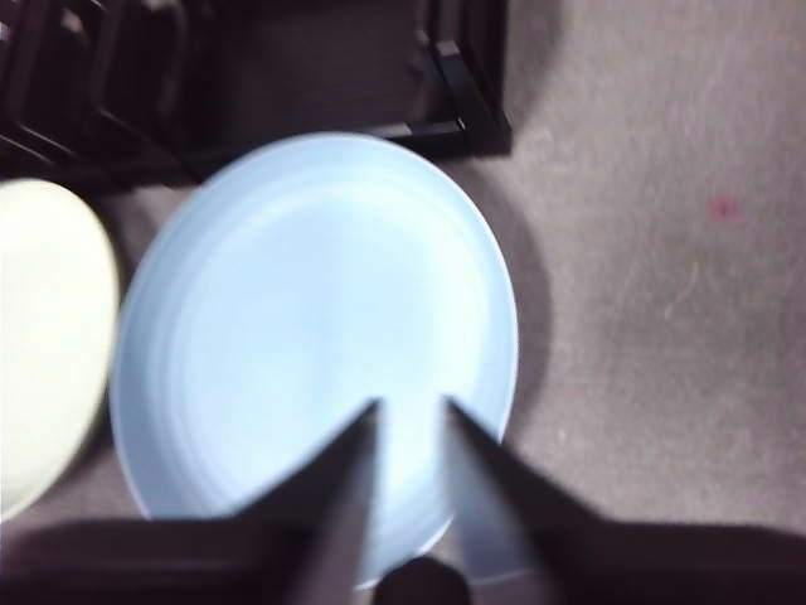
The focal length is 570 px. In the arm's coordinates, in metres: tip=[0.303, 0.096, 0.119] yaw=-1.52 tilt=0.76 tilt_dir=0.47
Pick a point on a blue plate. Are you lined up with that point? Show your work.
Blue plate: pixel (331, 276)
Where the gripper would land, going straight down: (507, 441)
Error right in the image ≈ -0.083 m
Error up in the image ≈ 0.080 m
Image right, in the arm's axes = (cos(yaw), sin(yaw)) = (cos(-1.52), sin(-1.52)) = (0.051, -0.999)
Image up, in the arm's axes = (-sin(yaw), cos(yaw)) = (0.999, 0.051)
Move = error right × image right + error up × image up = -0.083 × (0.051, -0.999) + 0.080 × (0.999, 0.051) = (0.076, 0.087) m
New position = tip + move = (0.303, 0.096) + (0.076, 0.087) = (0.379, 0.183) m
Distance to move = √(0.076² + 0.087²) = 0.116 m
Lined up (within 0.02 m)? 0.116 ≥ 0.02, so no
